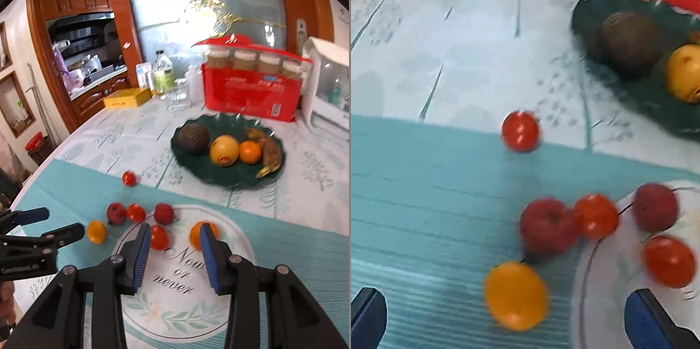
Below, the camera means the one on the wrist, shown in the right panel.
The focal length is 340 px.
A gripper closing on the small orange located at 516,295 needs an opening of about 32 mm.
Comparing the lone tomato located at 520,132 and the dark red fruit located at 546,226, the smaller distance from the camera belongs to the dark red fruit.
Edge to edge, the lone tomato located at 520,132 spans 27 mm.
